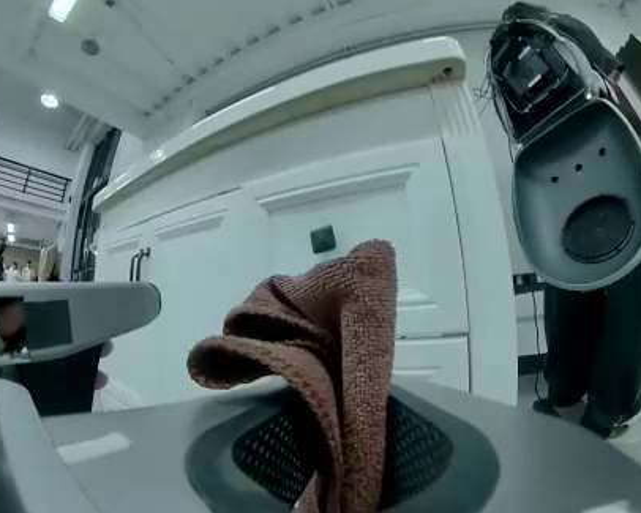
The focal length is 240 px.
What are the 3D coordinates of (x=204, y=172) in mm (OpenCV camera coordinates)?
(-218, -154, 418)

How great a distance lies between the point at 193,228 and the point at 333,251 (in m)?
0.28

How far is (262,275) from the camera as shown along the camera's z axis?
1.067 ft

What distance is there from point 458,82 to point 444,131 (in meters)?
0.09

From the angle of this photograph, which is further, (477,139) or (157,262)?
(157,262)

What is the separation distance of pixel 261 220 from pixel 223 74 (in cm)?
291.2

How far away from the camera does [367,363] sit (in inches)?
2.79

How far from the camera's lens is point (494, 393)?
0.19 metres

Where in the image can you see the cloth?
(324, 318)

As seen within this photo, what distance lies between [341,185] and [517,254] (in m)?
1.35

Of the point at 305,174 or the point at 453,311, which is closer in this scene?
the point at 453,311

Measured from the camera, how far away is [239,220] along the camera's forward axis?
1.173ft

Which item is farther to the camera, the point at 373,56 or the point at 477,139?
the point at 373,56

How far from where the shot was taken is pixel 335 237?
291 mm

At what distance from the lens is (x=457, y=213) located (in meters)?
0.23

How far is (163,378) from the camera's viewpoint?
416 mm

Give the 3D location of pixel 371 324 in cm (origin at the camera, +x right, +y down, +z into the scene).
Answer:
(1.6, 2.1, 7.1)

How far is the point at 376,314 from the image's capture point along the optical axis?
0.236ft
